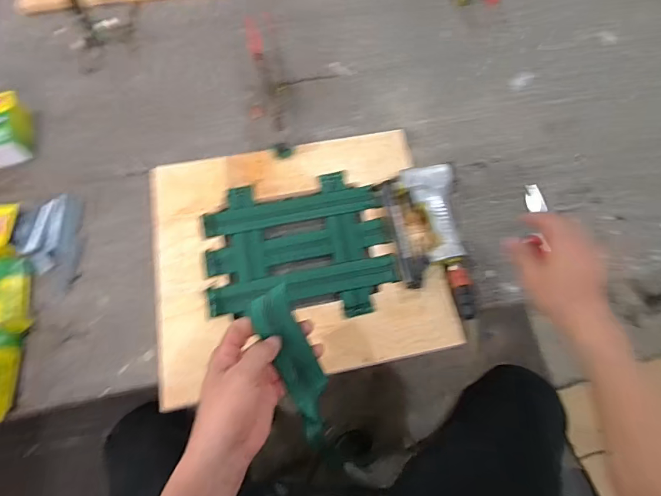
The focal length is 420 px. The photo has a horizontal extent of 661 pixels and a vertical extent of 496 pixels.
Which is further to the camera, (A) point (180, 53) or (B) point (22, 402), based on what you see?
(A) point (180, 53)

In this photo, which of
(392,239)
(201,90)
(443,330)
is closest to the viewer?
(443,330)

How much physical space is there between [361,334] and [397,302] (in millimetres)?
75

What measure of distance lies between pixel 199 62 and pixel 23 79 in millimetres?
326

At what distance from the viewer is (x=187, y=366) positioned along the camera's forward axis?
58.1 cm

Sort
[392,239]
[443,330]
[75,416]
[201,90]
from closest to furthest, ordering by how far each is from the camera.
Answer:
[443,330]
[392,239]
[201,90]
[75,416]

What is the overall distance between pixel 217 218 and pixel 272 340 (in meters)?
0.310

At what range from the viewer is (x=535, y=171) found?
0.766m

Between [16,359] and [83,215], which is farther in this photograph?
[83,215]

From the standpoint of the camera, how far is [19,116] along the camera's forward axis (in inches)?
30.47

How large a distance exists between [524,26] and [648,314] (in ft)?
3.011

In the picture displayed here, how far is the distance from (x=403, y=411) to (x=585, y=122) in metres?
0.761

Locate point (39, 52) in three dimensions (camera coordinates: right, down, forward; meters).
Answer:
(-0.575, -0.387, 0.863)

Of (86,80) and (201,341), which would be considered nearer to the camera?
(201,341)

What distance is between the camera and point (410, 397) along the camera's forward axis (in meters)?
1.045

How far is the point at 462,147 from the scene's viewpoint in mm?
743

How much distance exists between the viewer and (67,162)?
2.598 feet

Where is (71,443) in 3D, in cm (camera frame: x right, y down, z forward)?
(-60.0, 45.6, 100.9)

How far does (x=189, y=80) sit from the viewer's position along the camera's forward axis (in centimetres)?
84.3

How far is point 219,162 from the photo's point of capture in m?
0.729

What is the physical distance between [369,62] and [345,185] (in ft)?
1.021

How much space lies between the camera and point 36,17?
2.988 feet

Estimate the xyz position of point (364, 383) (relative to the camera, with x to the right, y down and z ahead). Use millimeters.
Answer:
(89, 347, 1060)
